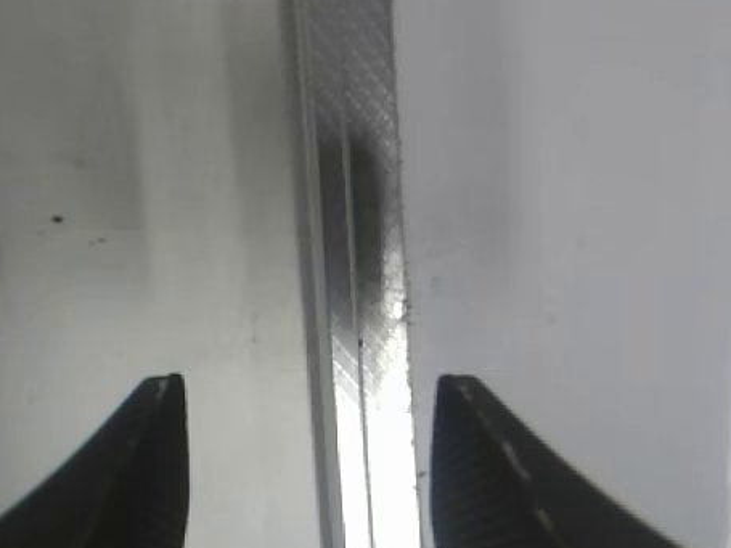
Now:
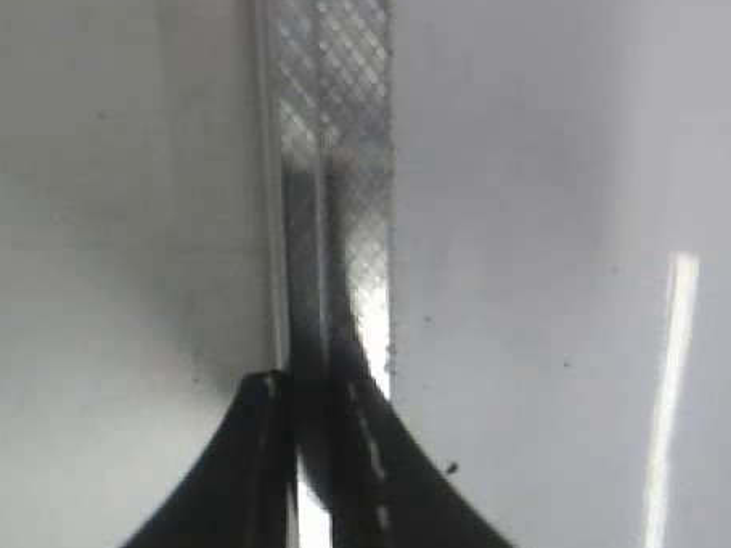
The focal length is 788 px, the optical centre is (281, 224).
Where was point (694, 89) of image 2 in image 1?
[634, 106]
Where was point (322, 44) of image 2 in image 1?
[347, 69]
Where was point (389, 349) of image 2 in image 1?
[405, 307]
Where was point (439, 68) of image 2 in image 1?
[434, 88]
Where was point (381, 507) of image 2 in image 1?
on the gripper
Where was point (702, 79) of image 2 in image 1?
[640, 99]
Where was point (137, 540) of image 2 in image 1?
on the gripper
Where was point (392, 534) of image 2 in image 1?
on the gripper
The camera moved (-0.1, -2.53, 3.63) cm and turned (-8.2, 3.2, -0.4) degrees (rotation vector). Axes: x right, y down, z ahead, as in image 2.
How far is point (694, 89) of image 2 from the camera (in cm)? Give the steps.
Same point in image 1: (634, 106)
Lens distortion: small
With the camera's turn undone = (634, 106) rotated by (8.2, -3.2, 0.4) degrees = (594, -6)
Shift in x = 594 − 694 = -100 px
Pixels from centre = 594 − 281 = 313 px
Depth = (focal length × move right − pixels from centre × move ahead) ÷ shift = (788 × (-0.1) − 313 × 3.63) ÷ (-100) = (-78.8 − 1136.19) ÷ (-100) = -1214.99 ÷ (-100) = 12.1 cm
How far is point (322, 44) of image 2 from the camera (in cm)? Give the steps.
Same point in image 1: (347, 69)
Lens distortion: small
With the camera's turn undone = (347, 69) rotated by (8.2, -3.2, 0.4) degrees = (306, -51)
Shift in y = -51 − 44 = -95 px
Pixels from centre = -51 − 224 = -275 px
Depth = (focal length × move down − pixels from centre × move ahead) ÷ shift = (788 × (-2.53) − (-275) × 3.63) ÷ (-95) = (-1993.64 − (-998.25)) ÷ (-95) = -995.39 ÷ (-95) = 10.5 cm
